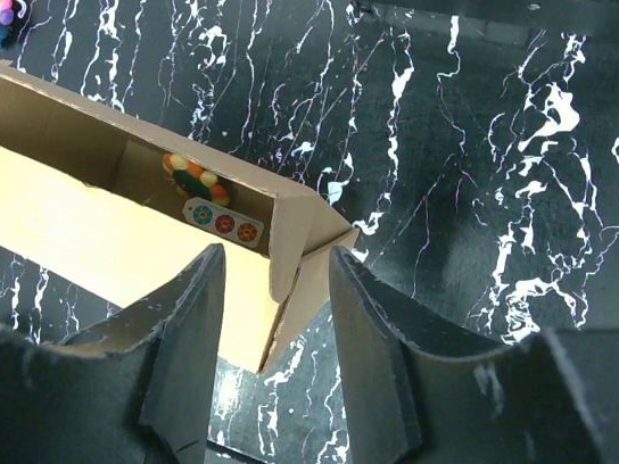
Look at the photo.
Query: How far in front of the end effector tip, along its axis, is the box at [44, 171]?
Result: Around 9.8 cm forward.
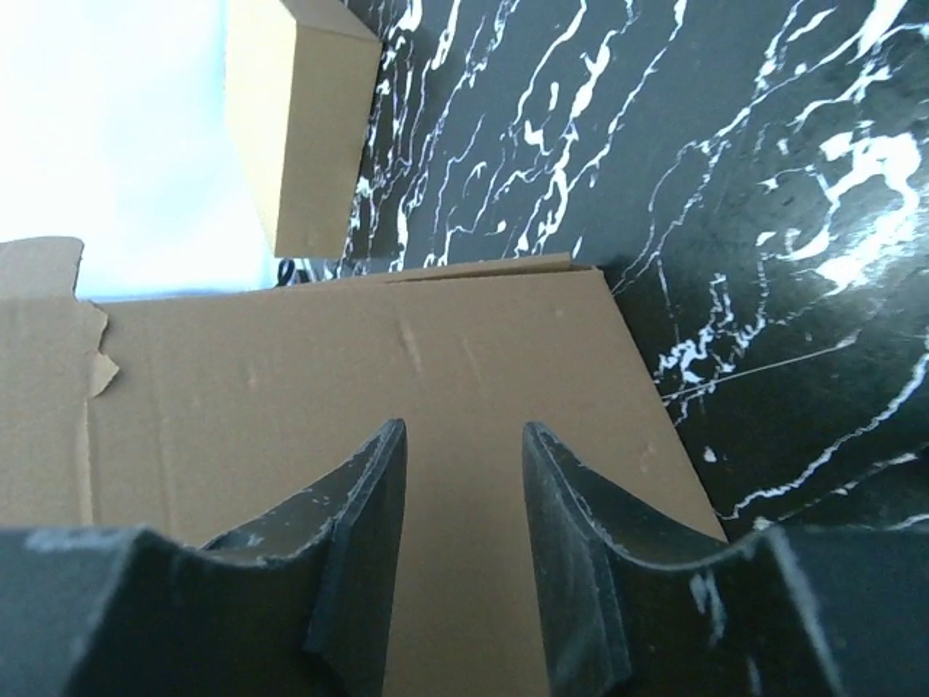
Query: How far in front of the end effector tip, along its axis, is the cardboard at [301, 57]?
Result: Around 31.5 cm forward.
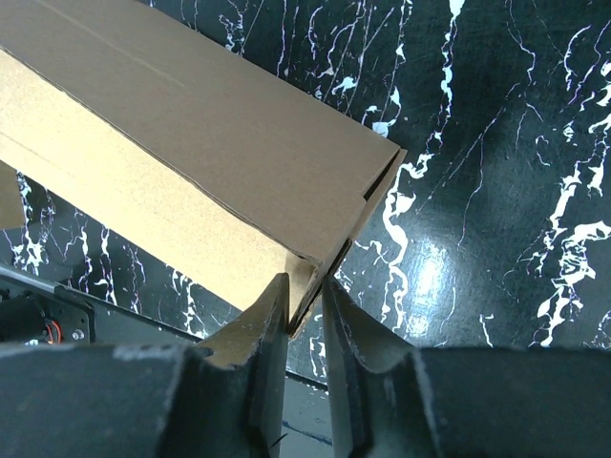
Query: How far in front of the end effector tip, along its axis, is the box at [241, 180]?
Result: Around 4.8 cm forward.
